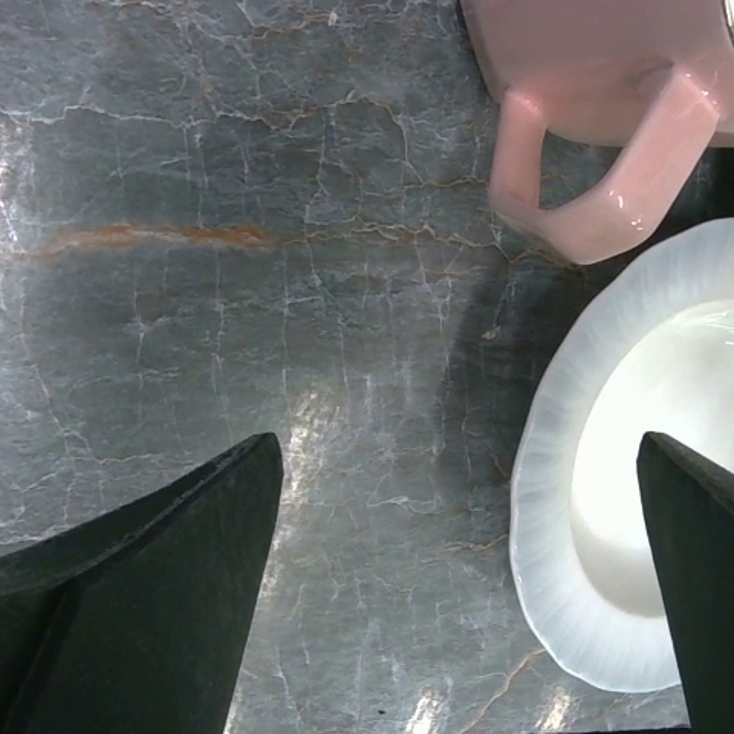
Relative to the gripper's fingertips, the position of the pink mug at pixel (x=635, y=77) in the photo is higher.
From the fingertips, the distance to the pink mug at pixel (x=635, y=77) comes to 0.086 meters.
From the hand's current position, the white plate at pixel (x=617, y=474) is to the right.
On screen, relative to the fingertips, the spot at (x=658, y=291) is higher.
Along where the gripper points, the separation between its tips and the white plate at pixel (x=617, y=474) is 0.051 meters.
